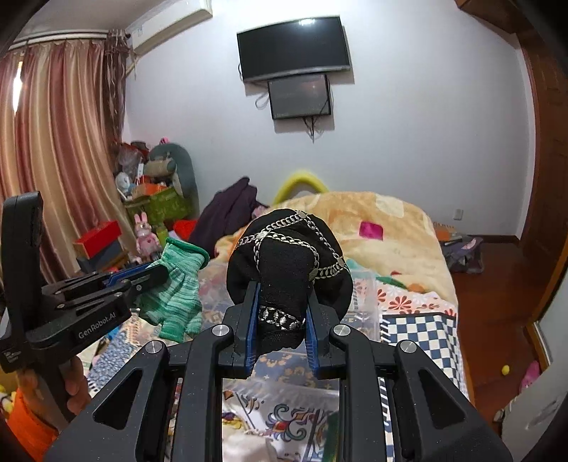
**What's nearer the camera in this picture, point (235, 409) or point (450, 270)?**
That's point (235, 409).

**Point (93, 188) is how far from the camera (millimetres)?**
It's 1285 millimetres away.

**So how far is point (143, 328) from point (450, 270) (millimetres)?**
I get 1581 millimetres.

**Where along the depth axis is point (366, 160), counting from the camera (millimetres)?**
Looks like 1365 millimetres.

**Which is closer: point (389, 78), point (143, 328)?**
That would be point (143, 328).

**How far does point (163, 187) lie from the point of view of this shot (millimetres)?**
Roughly 1554 millimetres.

